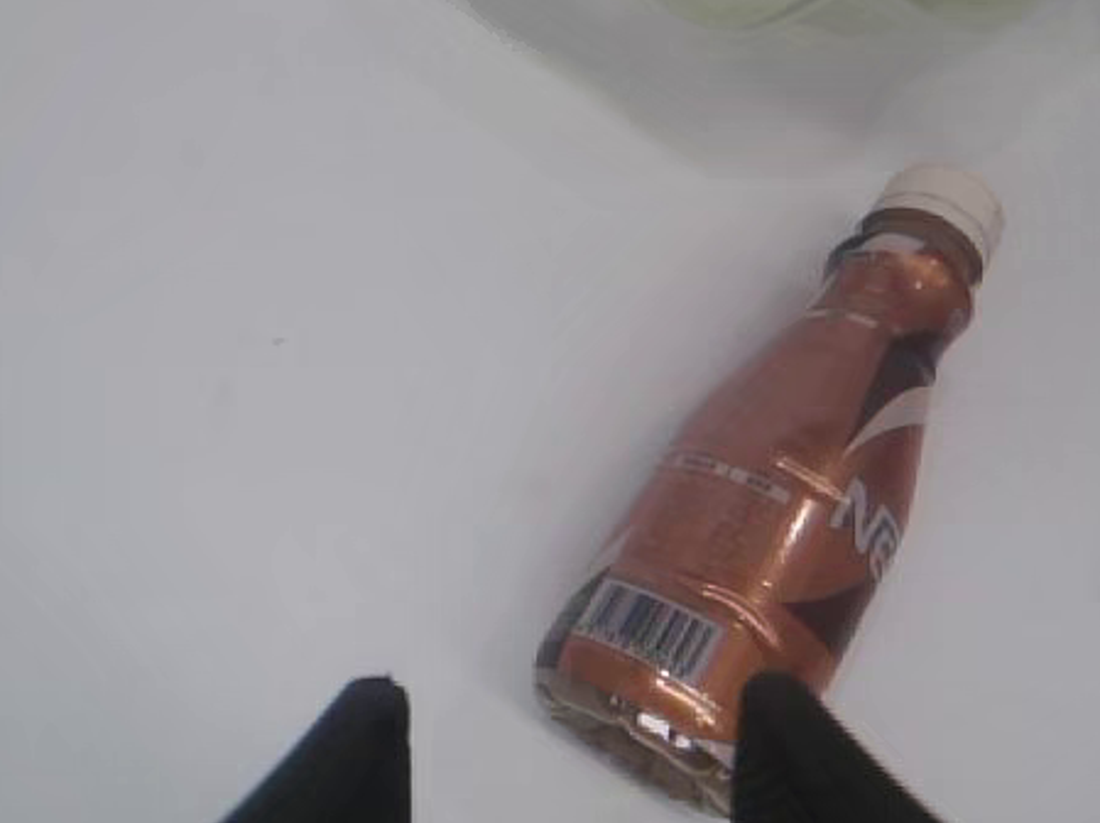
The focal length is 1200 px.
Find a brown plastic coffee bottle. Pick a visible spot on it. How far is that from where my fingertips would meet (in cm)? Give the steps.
Where the fingertips would meet: pixel (575, 761), depth ≈ 12.0 cm
Brown plastic coffee bottle: pixel (743, 564), depth ≈ 24.2 cm
Forward = object depth − fingertip depth = 24.2 − 12.0 = 12.2 cm
Right of the fingertips ≈ 3.6 cm
Down from the fingertips ≈ -0.7 cm
Distance = √(forward² + right² + down²) = √(12.2² + 3.6² + (-0.7)²) = 12.7 cm
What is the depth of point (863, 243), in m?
0.292
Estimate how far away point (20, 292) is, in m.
0.307
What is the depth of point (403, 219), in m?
0.325
